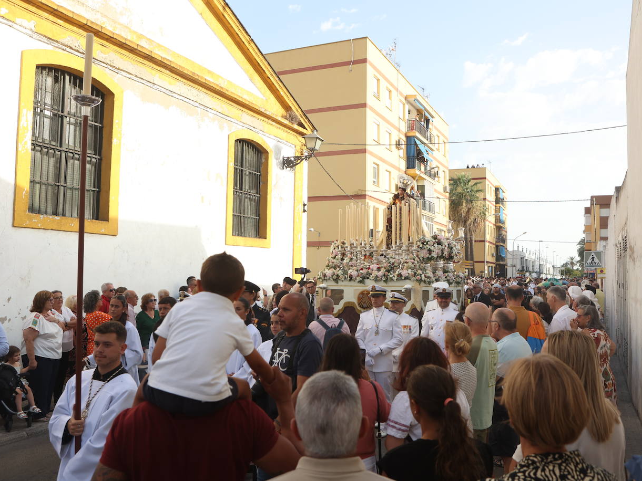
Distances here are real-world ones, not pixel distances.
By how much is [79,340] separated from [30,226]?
7634 mm

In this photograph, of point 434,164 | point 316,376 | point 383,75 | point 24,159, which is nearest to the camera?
point 316,376

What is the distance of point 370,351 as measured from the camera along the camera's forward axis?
7.61 meters

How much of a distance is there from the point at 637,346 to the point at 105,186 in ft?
33.5

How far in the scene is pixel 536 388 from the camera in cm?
242

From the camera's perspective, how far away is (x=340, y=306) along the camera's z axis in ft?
41.4

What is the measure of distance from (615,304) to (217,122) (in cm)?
1251

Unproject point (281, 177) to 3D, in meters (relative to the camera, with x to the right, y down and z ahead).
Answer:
(-1.23, -1.94, 17.50)

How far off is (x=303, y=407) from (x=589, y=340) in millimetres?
2059

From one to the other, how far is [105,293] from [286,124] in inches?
356

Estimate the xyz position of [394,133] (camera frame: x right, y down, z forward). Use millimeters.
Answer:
(4757, -6947, 36573)

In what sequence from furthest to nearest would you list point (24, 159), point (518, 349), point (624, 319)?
1. point (624, 319)
2. point (24, 159)
3. point (518, 349)

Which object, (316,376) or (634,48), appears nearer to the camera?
(316,376)

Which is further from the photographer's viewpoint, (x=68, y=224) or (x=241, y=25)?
(x=241, y=25)

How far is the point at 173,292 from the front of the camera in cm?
1350

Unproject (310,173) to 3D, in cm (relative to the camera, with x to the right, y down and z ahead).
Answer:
(-63, -404, 3412)

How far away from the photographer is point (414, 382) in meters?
2.98

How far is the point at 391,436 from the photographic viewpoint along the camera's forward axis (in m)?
3.63

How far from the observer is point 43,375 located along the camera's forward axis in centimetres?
824

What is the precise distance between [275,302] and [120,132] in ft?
18.0

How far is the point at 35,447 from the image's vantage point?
707 centimetres

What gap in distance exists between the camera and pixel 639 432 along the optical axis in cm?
758

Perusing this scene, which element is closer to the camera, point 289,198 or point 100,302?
point 100,302
